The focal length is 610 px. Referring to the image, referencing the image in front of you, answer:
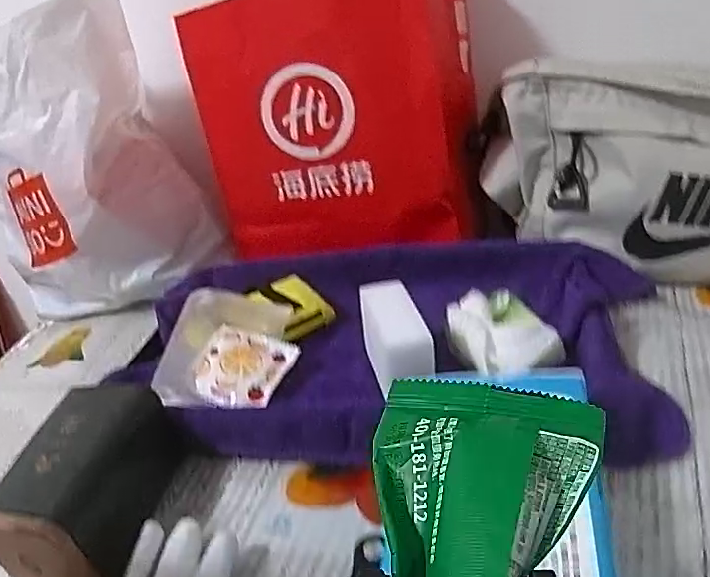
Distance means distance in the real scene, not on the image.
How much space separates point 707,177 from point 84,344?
571mm

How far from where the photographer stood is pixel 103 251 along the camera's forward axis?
55.8 cm

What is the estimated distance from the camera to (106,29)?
1.646ft

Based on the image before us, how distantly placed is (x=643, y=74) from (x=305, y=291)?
31.6 cm

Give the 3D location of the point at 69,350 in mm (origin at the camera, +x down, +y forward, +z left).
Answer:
(47, 568, 289)

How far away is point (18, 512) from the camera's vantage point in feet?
0.901

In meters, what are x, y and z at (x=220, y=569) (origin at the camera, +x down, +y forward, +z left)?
(0.137, 0.281, 0.072)

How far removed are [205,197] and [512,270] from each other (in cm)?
32.6

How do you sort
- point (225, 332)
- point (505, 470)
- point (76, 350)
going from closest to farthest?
1. point (505, 470)
2. point (225, 332)
3. point (76, 350)

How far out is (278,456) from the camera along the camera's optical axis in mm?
351

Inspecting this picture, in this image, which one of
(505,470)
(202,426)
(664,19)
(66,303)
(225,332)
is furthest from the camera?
(66,303)

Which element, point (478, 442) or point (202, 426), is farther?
point (202, 426)

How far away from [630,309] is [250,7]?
1.301 feet

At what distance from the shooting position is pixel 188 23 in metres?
0.507

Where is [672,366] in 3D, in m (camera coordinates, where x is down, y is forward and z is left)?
(0.045, 0.362, -0.208)

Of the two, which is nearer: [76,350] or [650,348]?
[650,348]

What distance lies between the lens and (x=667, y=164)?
414mm

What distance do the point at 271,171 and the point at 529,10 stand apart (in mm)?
282

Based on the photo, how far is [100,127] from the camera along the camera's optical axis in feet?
1.692

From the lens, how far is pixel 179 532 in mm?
299

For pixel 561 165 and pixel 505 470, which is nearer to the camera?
pixel 505 470

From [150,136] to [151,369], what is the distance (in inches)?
10.36

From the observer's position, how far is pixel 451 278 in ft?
1.621
